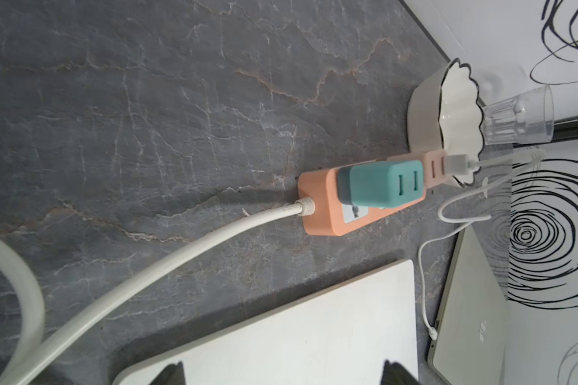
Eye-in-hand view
<question>To get the teal charger straight ahead of the gripper, up or down in its camera view?</question>
<answer>up</answer>
<question>How far is the teal charger in front of your fingers, counting only the direction they point (cm)? Number only.</question>
<answer>10.9</answer>
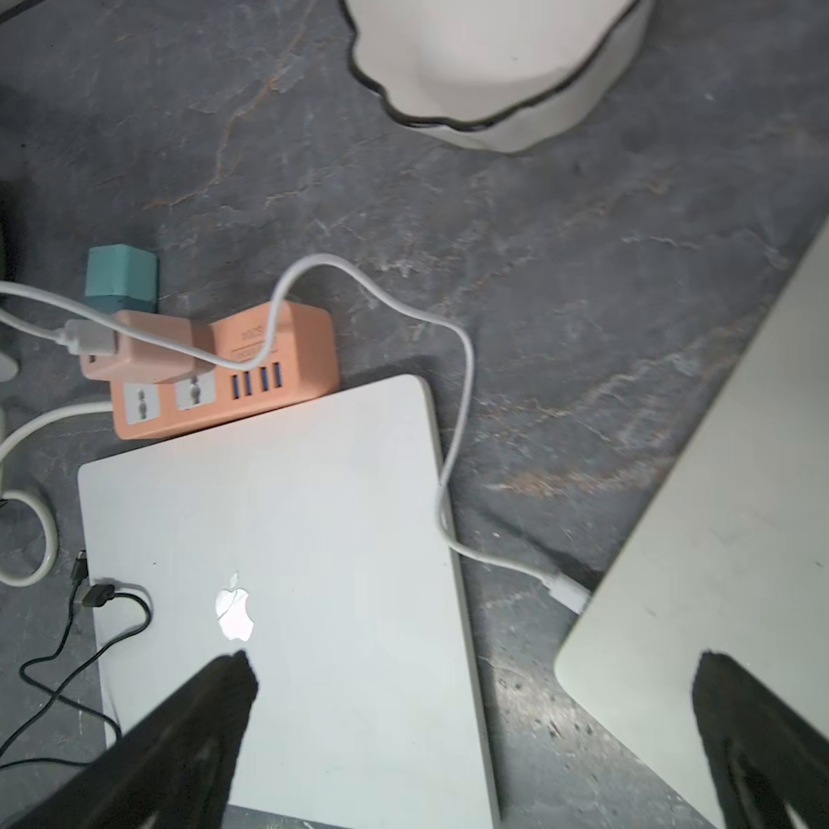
<question>To get the teal plug straight ahead of the gripper, up or down in its camera view?</question>
<answer>up</answer>
<question>How far is the teal plug in front of your fingers, counting only the direction they point (cm)? Number only.</question>
<answer>24.7</answer>
